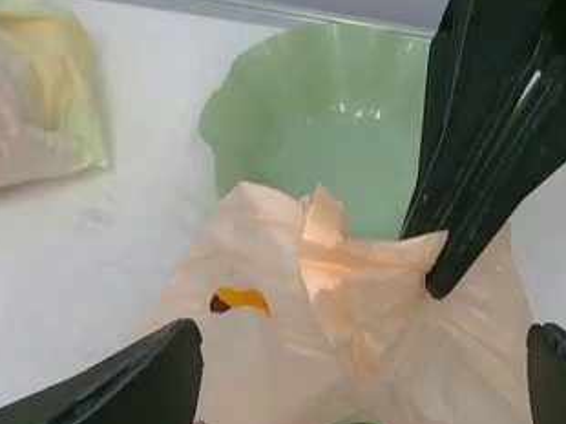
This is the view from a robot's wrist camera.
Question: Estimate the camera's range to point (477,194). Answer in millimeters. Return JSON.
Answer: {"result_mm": 175}

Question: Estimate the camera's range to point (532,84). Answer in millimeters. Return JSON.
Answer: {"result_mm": 163}

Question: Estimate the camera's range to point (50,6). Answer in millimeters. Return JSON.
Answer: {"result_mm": 620}

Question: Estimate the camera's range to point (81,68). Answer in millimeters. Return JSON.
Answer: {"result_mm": 617}

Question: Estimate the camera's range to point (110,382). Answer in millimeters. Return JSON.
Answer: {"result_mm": 110}

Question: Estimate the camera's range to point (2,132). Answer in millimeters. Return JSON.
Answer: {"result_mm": 550}

